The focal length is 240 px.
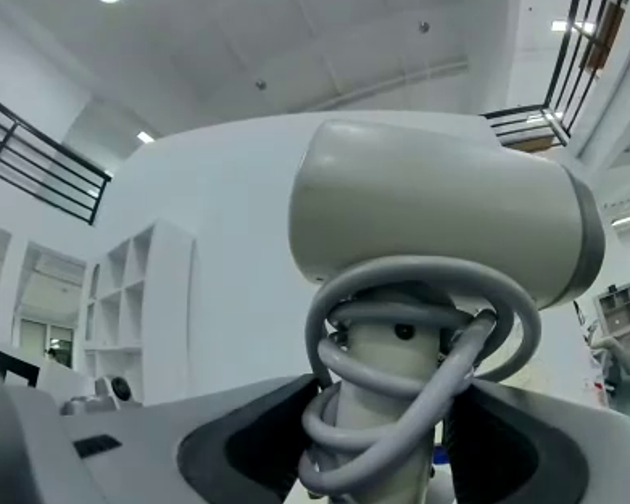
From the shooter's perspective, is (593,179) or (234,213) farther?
(593,179)

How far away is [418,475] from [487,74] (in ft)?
17.862

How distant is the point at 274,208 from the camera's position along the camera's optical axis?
1.232 metres

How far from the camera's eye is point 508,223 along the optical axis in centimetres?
6.6

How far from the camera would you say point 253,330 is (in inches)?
41.70

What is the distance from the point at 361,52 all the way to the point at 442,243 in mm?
4945

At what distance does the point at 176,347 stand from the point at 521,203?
1.420m

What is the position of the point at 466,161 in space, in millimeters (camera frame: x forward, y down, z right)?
(75, -34, 54)

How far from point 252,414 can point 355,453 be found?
0.134ft

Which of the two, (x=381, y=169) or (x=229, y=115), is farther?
(x=229, y=115)

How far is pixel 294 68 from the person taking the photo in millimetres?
3853

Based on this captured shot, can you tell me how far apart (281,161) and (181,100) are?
453.7 centimetres

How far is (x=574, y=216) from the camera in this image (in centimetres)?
5.8

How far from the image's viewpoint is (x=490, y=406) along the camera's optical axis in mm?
56

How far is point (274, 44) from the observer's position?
137.55 inches

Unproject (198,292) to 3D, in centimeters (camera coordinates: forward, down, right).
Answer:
(129.6, 20.8, -62.4)

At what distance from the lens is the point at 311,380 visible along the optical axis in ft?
0.322

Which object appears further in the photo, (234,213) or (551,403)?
(234,213)

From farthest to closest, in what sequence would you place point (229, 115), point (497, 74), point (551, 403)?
point (229, 115), point (497, 74), point (551, 403)

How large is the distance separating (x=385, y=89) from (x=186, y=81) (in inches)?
149.82

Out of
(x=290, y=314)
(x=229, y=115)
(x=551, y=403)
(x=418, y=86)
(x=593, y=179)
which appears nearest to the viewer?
(x=551, y=403)

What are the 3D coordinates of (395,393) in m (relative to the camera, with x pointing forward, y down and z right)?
(0.074, 0.050, 0.026)

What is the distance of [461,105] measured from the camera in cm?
377.6
